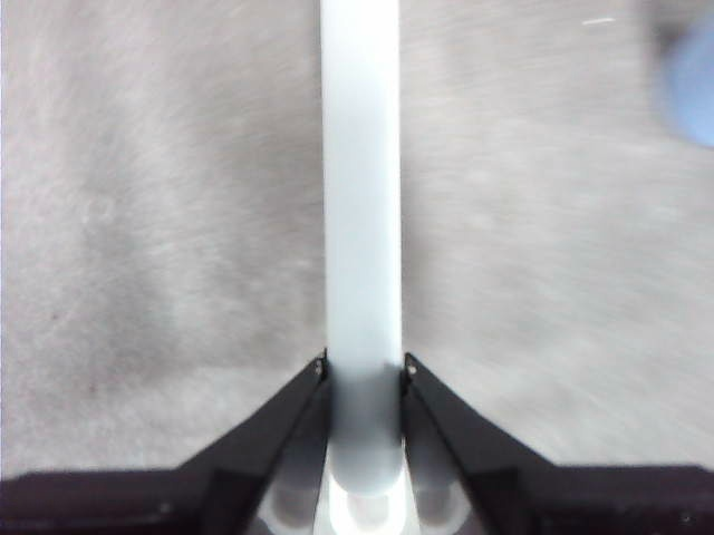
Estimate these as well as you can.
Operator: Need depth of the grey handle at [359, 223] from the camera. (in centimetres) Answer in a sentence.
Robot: From the viewpoint of this photo, the grey handle at [359, 223] is 11.6 cm away.
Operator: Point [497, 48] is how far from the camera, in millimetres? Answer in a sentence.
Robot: Measured from the camera, point [497, 48] is 253 mm away.
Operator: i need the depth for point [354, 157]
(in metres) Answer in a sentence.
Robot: Measured from the camera, point [354, 157] is 0.116 m away.
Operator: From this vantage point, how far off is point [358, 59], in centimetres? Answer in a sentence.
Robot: Along the camera's viewing axis, point [358, 59] is 11.6 cm out.
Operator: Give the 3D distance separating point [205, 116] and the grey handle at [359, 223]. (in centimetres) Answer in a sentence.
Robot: Taking depth into account, point [205, 116] and the grey handle at [359, 223] are 14.6 cm apart.
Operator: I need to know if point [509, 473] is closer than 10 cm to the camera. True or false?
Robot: True.
